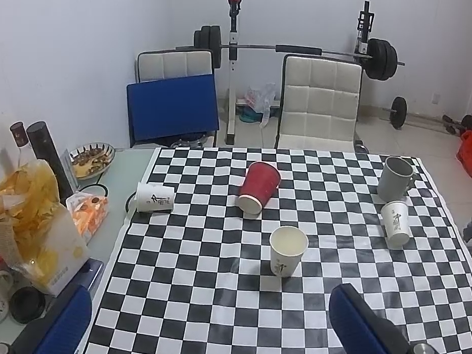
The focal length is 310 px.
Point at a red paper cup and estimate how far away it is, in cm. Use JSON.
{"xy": [259, 183], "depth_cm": 72.3}
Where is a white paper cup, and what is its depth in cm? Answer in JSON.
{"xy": [154, 198], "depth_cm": 72.5}
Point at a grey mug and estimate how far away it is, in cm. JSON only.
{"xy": [397, 176], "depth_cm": 69.3}
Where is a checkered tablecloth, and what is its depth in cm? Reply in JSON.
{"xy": [207, 309], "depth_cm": 55.9}
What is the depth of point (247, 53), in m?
2.285
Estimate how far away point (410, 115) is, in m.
2.503
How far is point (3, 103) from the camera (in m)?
0.605
